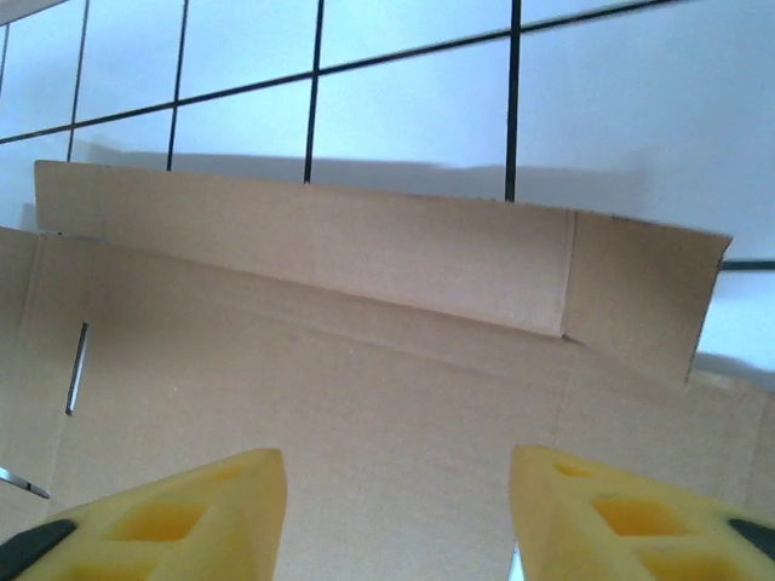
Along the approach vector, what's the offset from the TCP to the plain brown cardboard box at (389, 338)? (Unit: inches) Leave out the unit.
4.4

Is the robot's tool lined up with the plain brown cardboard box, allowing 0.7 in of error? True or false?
False.

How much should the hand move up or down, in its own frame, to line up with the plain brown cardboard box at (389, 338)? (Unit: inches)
down: 1.5

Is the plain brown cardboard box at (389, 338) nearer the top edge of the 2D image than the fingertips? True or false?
True.

